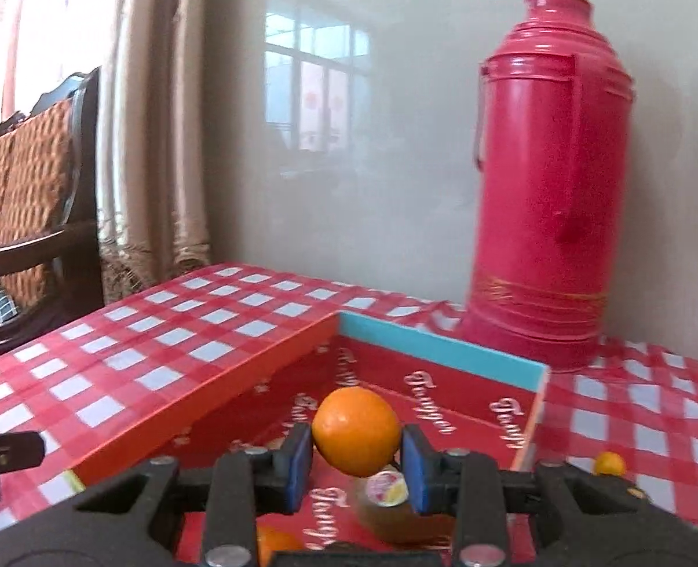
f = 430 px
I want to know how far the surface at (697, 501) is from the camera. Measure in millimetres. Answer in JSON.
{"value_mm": 191}

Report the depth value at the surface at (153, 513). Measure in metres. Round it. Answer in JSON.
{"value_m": 0.06}

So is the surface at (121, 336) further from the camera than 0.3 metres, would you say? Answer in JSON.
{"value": true}

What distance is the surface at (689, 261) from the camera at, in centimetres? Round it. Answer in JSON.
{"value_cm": 39}

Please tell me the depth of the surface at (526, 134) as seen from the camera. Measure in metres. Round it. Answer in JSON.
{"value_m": 0.33}

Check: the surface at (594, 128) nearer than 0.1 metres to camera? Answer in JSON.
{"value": false}

